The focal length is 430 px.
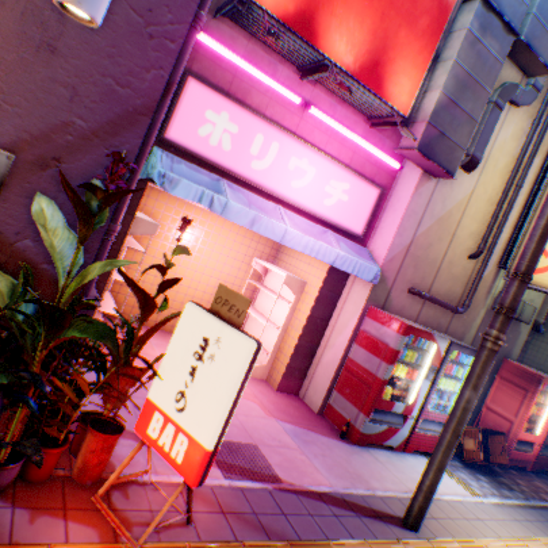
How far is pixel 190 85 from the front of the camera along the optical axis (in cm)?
562

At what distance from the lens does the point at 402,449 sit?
7.42 m

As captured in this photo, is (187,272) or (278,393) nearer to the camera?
(278,393)

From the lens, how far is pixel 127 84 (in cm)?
329

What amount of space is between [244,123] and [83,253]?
3.62 metres

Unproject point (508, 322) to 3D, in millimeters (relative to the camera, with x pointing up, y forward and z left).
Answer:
(-545, 4885, -2646)

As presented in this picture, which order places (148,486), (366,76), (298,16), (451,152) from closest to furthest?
1. (148,486)
2. (298,16)
3. (366,76)
4. (451,152)

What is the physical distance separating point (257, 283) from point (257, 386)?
2.14 metres

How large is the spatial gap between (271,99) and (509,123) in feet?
15.5

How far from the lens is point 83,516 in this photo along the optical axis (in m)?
3.28

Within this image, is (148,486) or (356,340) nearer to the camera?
(148,486)

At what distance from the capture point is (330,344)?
779 cm

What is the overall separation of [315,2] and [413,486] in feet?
22.0

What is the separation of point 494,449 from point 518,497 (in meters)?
1.16

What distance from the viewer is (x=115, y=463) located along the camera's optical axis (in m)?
4.02

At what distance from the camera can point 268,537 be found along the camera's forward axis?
390cm

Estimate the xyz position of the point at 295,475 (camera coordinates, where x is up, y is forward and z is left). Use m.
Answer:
(-2.36, 5.17, -0.26)

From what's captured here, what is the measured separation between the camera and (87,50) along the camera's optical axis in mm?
3117

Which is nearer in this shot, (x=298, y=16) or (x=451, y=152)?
(x=298, y=16)

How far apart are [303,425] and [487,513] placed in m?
2.93

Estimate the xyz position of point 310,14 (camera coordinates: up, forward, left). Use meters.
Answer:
(3.33, 5.43, -0.47)

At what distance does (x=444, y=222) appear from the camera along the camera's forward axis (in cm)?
782

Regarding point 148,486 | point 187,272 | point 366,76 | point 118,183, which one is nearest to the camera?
point 118,183
